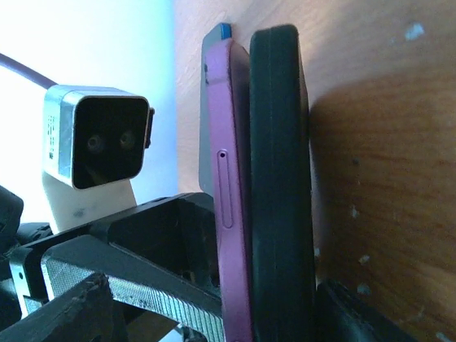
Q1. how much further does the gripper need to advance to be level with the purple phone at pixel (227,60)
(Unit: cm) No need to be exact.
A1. Approx. 2 cm.

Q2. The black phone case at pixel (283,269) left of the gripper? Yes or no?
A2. No.

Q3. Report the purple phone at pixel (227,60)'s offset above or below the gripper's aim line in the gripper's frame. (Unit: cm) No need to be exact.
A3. Up: 6 cm.

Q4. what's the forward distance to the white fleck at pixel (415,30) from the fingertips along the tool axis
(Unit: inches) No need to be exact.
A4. Approx. 1 in.

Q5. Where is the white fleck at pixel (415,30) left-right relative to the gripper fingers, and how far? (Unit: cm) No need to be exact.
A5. Right: 5 cm.

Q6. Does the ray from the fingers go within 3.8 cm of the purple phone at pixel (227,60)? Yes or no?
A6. No.

